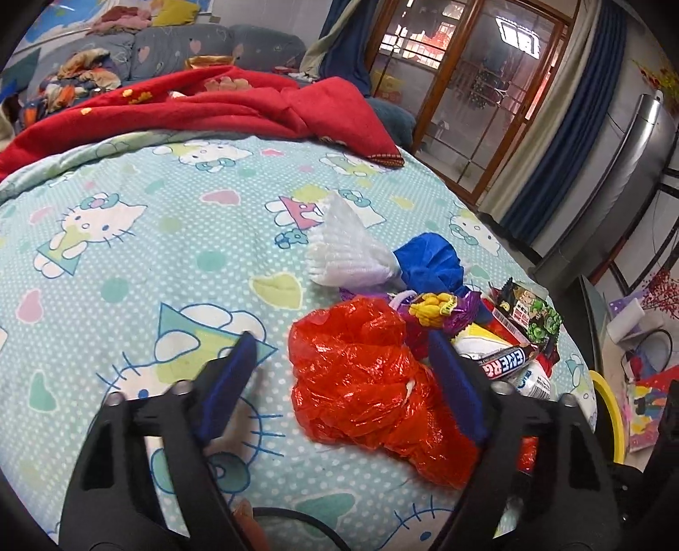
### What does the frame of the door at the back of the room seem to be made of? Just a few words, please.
Brown wood

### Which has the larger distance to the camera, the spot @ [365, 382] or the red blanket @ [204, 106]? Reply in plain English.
My answer is the red blanket.

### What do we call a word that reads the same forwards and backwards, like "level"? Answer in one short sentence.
A word like that is called a palindrome.

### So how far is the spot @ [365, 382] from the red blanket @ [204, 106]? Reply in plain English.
0.39 m

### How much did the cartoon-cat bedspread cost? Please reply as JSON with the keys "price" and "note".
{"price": null, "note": "The photo can't show what the bedspread cost."}

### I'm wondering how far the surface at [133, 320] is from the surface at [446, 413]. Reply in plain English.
Estimated: 0.17 m.

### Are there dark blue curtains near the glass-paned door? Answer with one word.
Yes

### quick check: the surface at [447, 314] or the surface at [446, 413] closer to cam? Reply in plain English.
The surface at [446, 413], it seems.

